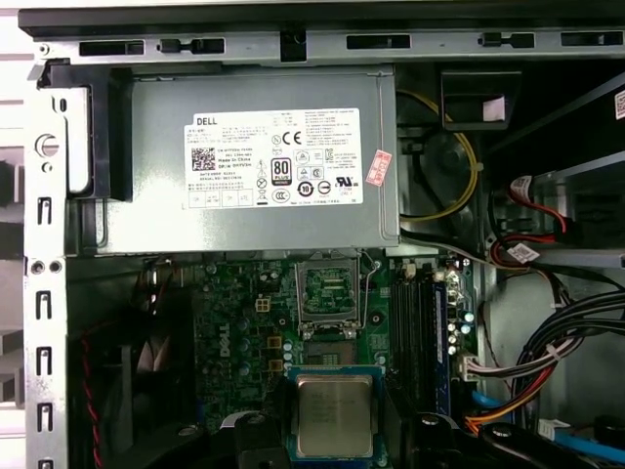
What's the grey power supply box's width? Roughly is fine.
78 millimeters
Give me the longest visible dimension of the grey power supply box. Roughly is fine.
112 millimeters
